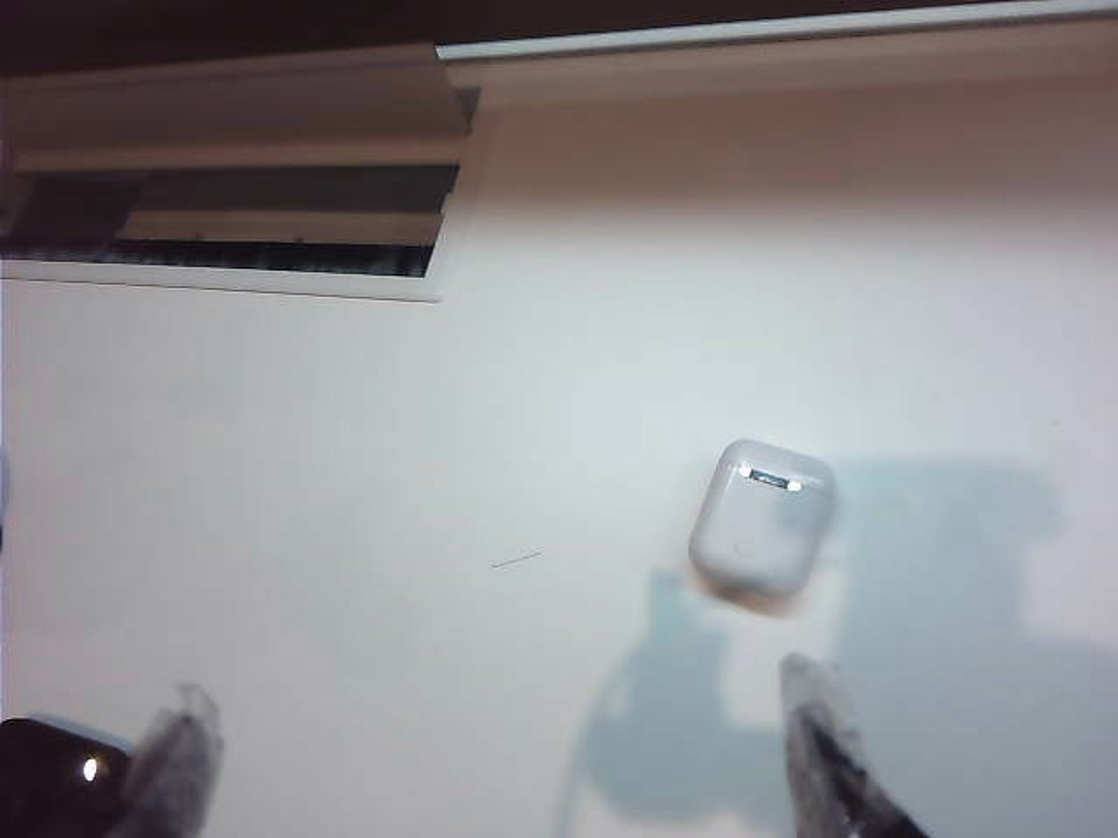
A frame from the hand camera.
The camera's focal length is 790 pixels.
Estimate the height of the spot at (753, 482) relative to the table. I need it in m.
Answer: 0.016
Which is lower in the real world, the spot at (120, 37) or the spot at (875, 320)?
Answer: spot at (875, 320)
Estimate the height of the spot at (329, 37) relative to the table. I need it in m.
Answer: 0.046
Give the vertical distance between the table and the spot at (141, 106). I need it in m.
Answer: 0.033
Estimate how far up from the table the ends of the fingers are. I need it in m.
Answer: 0.209
